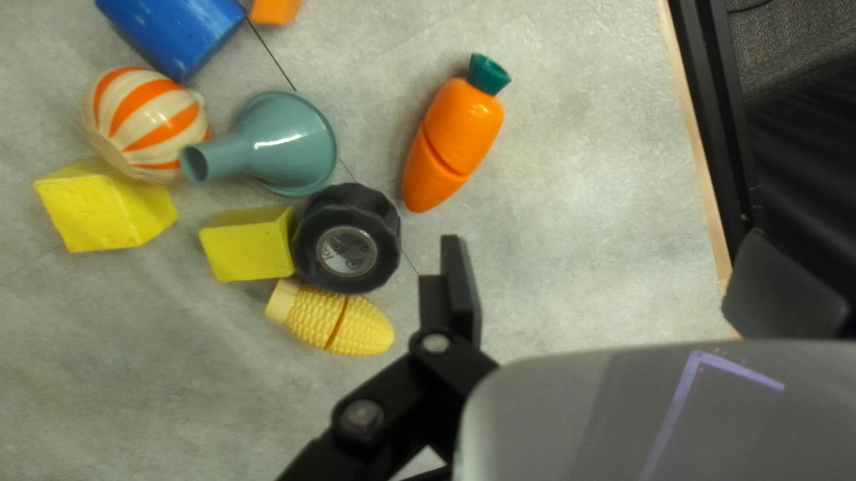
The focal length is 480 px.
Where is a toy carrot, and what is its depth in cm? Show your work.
Position in the image: (459, 129)
Endpoints: (413, 211), (495, 62)
Size in pixels = √((495 - 413)² + (211 - 62)²) = 170 px
Real size ≈ 8.0 cm
Depth = focal length · real size / size in pixels = 480 · 8.0 / 170 = 22.6 cm
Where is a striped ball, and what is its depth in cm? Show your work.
Position in the image: (144, 116)
Endpoints: (120, 170), (168, 78)
Size in pixels = √((168 - 120)² + (170 - 78)²) = 104 px
Real size ≈ 4.4 cm
Depth = focal length · real size / size in pixels = 480 · 4.4 / 104 = 20.3 cm
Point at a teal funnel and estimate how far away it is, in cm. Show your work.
Position in the image: (277, 146)
Endpoints: (255, 177), (267, 91)
Size in pixels = √((267 - 255)² + (177 - 91)²) = 87 px
Real size ≈ 4.1 cm
Depth = focal length · real size / size in pixels = 480 · 4.1 / 87 = 22.6 cm
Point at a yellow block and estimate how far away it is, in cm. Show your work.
Position in the image: (111, 209)
Endpoints: (86, 159), (129, 246)
Size in pixels = √((129 - 86)² + (246 - 159)²) = 97 px
Real size ≈ 4.7 cm
Depth = focal length · real size / size in pixels = 480 · 4.7 / 97 = 23.3 cm
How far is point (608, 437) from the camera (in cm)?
6.8
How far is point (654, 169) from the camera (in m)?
0.26
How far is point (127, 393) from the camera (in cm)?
33.8
